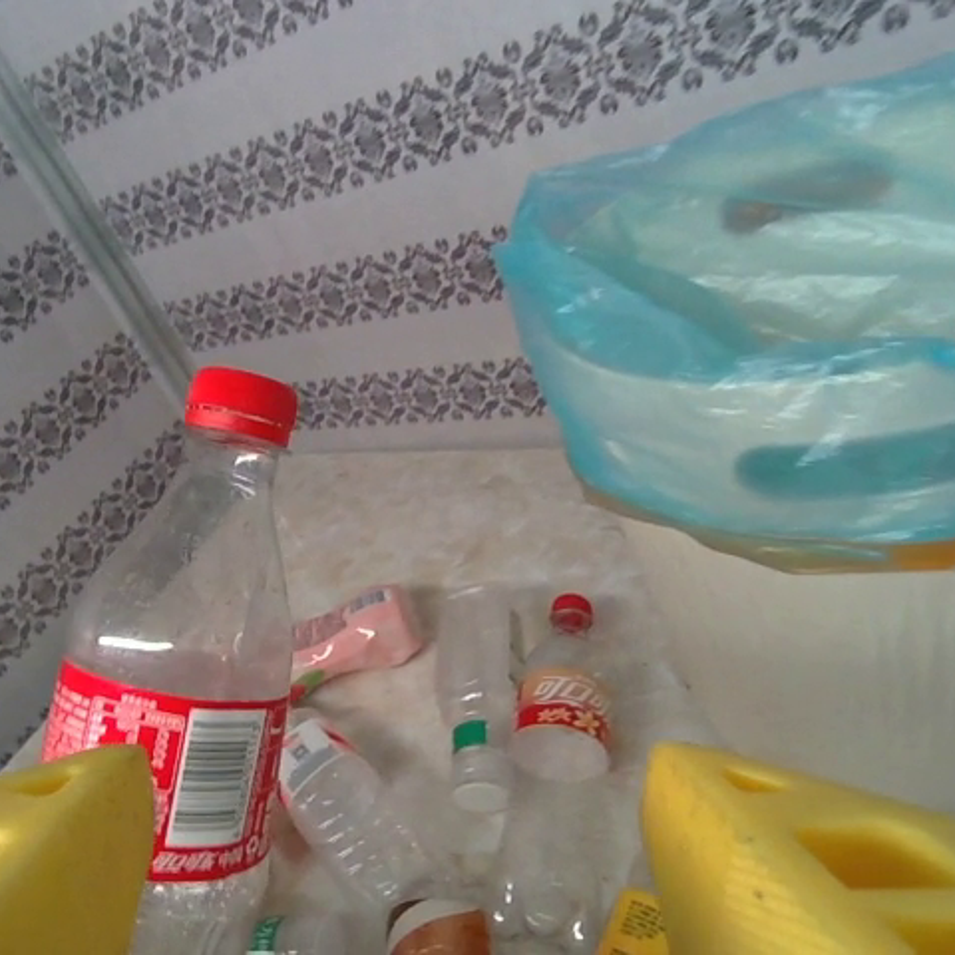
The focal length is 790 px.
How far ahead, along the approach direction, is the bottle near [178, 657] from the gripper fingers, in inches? 3.3in.
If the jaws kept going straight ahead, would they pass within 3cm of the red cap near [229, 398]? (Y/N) N
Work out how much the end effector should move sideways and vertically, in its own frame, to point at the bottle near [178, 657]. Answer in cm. The gripper should go 5.2cm left and 4.8cm down.
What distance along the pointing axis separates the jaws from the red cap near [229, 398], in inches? 5.1in or so.
